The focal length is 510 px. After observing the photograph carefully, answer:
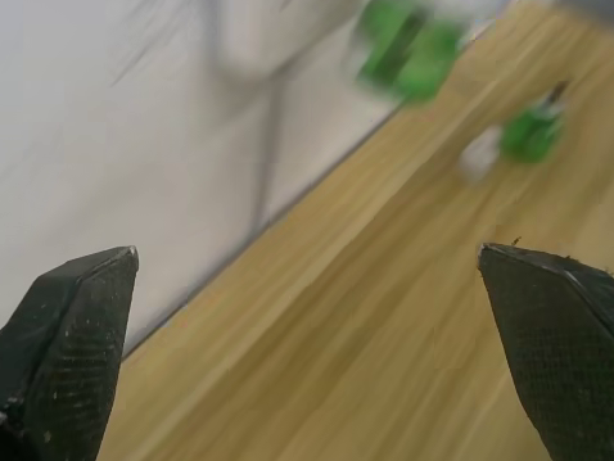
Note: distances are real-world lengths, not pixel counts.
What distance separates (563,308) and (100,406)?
0.237ft

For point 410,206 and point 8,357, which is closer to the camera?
point 8,357

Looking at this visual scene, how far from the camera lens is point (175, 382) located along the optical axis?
329mm

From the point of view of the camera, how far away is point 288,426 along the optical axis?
321 mm

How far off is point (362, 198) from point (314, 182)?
0.150 ft

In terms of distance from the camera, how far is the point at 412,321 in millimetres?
372

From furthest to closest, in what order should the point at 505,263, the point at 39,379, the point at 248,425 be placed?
the point at 248,425
the point at 505,263
the point at 39,379

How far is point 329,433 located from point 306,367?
44 mm

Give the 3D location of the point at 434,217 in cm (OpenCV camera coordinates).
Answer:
(10.3, -1.1, 42.4)

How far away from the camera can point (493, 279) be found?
10.3 centimetres

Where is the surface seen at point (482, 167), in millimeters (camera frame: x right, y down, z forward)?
(150, -55, 451)

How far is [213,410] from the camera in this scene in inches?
12.69

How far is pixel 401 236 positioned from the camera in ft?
1.350

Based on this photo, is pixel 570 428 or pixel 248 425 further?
pixel 248 425

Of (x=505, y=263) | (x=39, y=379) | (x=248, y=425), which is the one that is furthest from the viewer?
(x=248, y=425)

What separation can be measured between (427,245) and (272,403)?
0.173 metres

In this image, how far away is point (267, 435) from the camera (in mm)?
317

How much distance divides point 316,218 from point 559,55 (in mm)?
342

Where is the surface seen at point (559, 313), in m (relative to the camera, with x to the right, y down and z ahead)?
(0.038, 0.013, 0.080)

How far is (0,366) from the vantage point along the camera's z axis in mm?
60

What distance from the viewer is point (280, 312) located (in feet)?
1.197

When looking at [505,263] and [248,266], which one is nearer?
[505,263]

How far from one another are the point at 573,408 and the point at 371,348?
0.286 meters
